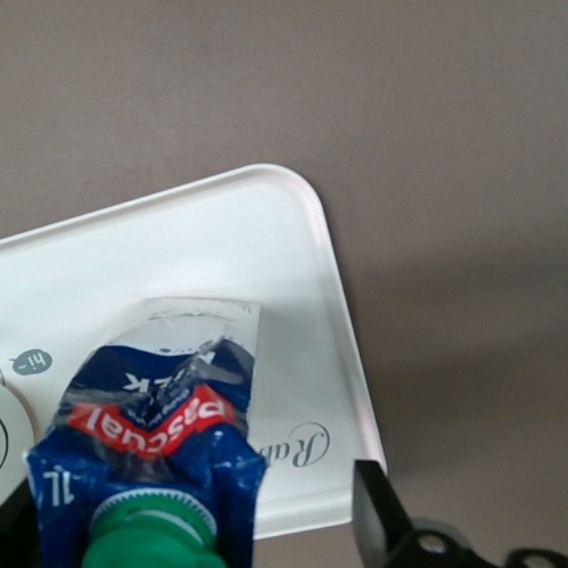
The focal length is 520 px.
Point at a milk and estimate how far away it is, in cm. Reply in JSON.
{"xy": [161, 459], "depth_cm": 10.7}
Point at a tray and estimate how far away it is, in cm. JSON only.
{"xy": [260, 234], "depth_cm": 29.6}
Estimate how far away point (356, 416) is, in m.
0.305
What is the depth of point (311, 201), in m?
0.288
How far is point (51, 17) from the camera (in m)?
0.295
